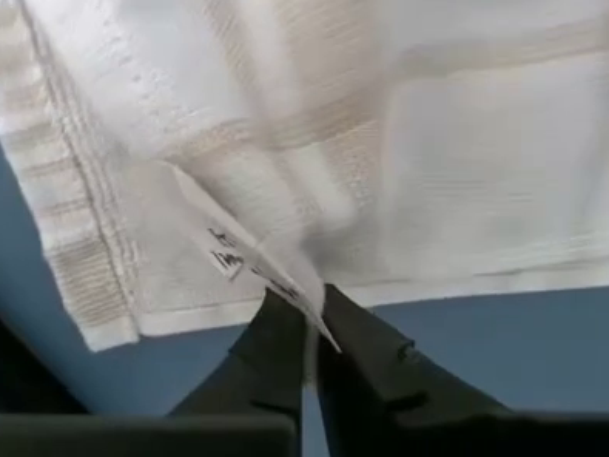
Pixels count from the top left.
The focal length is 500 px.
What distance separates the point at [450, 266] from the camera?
126 millimetres.

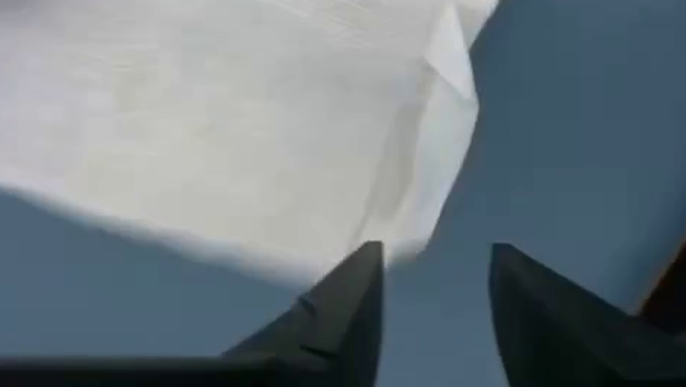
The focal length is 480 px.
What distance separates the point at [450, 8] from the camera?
144 millimetres.

